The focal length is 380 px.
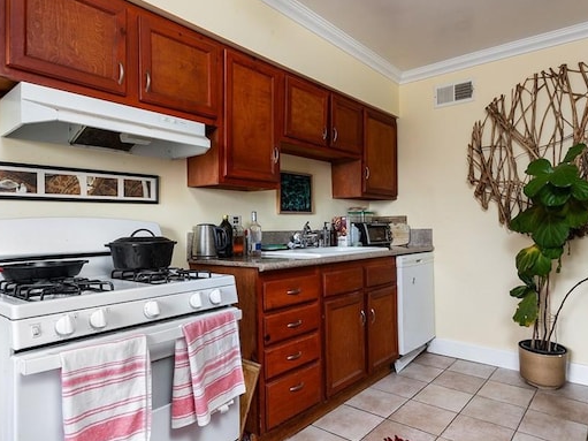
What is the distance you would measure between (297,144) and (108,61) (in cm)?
122

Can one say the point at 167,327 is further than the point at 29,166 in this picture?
No

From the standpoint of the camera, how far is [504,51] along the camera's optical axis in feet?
9.63

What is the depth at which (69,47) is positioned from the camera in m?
1.56

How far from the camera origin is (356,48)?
294 centimetres

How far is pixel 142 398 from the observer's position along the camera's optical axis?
125cm

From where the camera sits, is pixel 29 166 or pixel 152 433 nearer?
pixel 152 433

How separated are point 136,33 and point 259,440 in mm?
2003

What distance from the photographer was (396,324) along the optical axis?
2851 millimetres

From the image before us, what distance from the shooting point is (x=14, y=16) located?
55.8 inches

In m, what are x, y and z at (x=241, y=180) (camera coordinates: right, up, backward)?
(-0.30, 0.23, -2.19)

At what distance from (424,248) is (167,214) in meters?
2.15

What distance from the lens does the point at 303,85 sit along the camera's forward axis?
2578 millimetres

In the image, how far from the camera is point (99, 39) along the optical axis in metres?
1.64

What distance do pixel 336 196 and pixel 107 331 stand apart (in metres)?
2.34

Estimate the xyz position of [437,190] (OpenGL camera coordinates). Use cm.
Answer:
(128, 27, -331)

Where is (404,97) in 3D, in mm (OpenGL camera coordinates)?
(1056, 1173, -3559)

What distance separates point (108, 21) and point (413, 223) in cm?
276

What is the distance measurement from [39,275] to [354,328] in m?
1.73

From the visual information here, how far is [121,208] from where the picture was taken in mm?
1960

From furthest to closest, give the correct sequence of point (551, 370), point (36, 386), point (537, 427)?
1. point (551, 370)
2. point (537, 427)
3. point (36, 386)

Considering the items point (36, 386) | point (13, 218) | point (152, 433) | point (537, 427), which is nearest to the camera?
point (36, 386)

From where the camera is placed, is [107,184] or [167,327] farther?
[107,184]
